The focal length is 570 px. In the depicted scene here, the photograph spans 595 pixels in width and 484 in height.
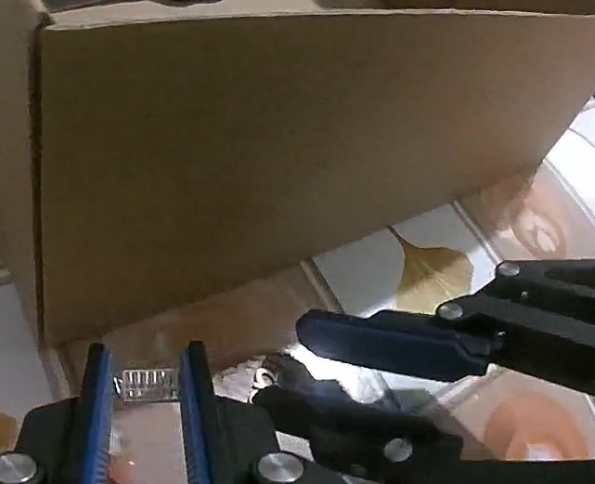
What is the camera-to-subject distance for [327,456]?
142mm

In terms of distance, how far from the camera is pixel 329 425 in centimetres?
14.7

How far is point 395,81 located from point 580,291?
87 mm

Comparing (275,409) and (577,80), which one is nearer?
(275,409)

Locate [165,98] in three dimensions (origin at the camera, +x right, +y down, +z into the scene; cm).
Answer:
(-2.4, -2.6, 10.1)

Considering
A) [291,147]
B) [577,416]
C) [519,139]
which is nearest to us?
[291,147]

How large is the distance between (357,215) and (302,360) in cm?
5.5

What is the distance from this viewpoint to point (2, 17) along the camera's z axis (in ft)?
0.30

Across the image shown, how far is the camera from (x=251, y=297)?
19.8 cm

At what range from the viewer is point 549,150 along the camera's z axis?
0.31m

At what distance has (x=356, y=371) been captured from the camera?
0.20m

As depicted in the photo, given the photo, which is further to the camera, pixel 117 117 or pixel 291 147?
pixel 291 147

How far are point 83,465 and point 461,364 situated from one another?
0.374 feet

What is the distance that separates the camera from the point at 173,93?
100 mm

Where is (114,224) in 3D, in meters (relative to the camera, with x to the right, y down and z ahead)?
(-0.041, -0.004, 0.125)

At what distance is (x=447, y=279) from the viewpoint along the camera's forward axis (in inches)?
9.41

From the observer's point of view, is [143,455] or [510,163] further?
[510,163]

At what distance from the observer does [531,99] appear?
0.22m

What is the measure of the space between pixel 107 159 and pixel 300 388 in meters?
0.11

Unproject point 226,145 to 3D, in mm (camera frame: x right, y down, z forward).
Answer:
(-15, -21, 123)

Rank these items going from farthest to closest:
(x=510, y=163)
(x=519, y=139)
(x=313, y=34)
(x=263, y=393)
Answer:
(x=510, y=163) → (x=519, y=139) → (x=263, y=393) → (x=313, y=34)

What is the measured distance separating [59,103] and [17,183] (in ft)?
0.11
